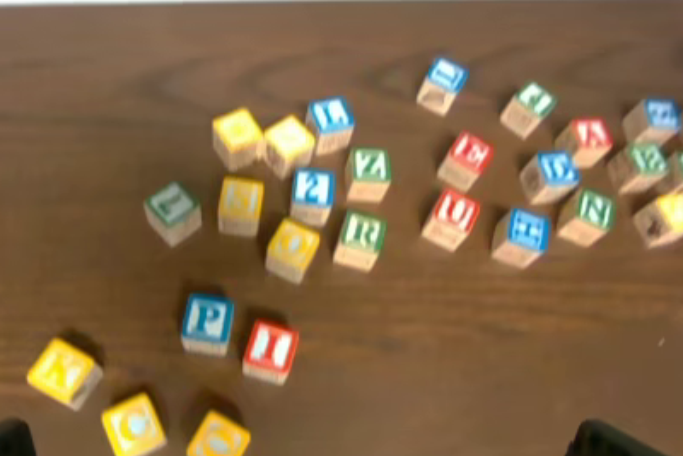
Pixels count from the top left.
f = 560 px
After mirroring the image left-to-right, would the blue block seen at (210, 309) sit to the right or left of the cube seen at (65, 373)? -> Left.
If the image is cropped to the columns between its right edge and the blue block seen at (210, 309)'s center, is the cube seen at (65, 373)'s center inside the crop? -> No.
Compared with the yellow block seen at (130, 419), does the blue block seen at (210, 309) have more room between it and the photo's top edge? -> No.
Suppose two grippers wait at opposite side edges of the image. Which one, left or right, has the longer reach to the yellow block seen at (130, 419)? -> Right.
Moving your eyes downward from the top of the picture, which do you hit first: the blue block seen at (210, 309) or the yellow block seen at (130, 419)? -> The blue block.
